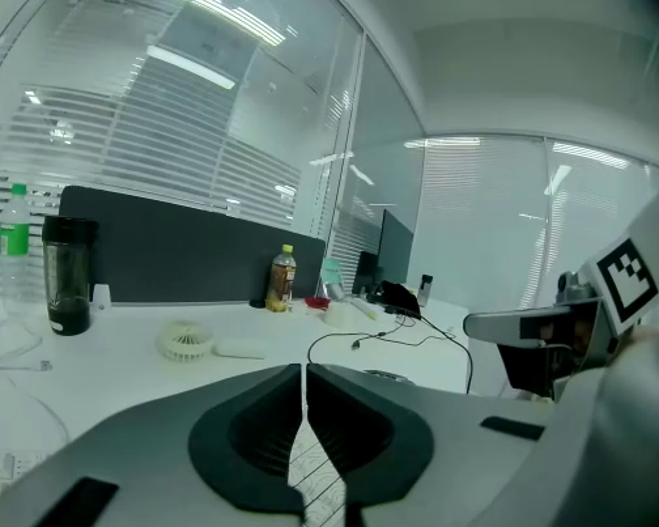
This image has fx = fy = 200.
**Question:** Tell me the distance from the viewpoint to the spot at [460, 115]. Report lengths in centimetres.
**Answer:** 163.9 centimetres

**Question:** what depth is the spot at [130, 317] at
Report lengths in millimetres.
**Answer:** 277 millimetres

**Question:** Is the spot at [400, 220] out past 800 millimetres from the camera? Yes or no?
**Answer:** Yes

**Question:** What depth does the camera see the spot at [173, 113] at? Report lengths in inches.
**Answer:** 13.4 inches

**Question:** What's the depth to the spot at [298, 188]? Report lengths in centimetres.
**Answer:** 72.3 centimetres

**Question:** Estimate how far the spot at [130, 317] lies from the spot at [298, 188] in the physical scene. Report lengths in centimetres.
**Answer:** 66.4 centimetres

